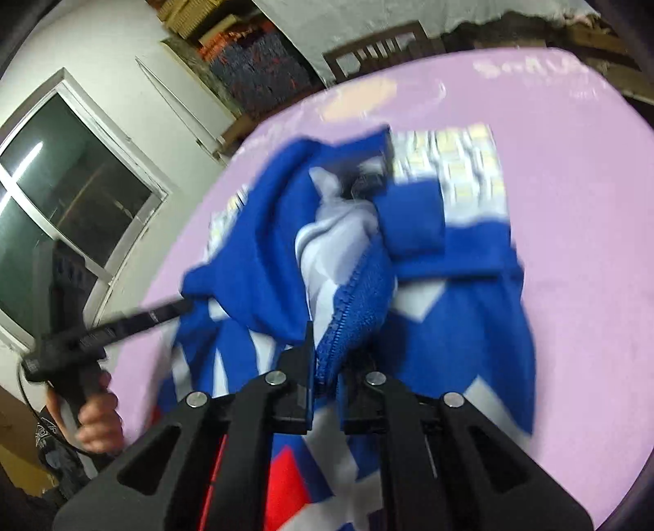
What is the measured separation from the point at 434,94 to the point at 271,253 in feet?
1.06

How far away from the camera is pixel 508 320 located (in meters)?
0.10

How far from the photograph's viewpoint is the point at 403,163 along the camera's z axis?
20.5 centimetres

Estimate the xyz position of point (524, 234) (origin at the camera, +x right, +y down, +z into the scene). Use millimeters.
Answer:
(123, -21, 117)

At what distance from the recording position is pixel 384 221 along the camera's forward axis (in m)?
0.15

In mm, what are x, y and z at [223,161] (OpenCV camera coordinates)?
(-585, -625, 1293)

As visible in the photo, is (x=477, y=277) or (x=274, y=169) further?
(x=274, y=169)

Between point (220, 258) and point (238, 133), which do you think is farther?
point (238, 133)

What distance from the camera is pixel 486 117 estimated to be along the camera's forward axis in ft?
0.64

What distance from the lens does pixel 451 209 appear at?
0.500ft

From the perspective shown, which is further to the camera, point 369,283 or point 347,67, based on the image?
point 347,67

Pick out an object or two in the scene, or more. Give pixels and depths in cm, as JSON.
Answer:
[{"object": "blue hoodie", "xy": [429, 294], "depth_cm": 13.2}]

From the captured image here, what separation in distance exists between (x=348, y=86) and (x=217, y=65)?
3.947ft

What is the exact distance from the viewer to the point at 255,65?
997 millimetres

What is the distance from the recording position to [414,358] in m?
0.12

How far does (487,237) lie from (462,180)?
6.4 centimetres

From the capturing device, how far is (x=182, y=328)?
0.26 meters

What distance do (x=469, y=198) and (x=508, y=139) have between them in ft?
0.33
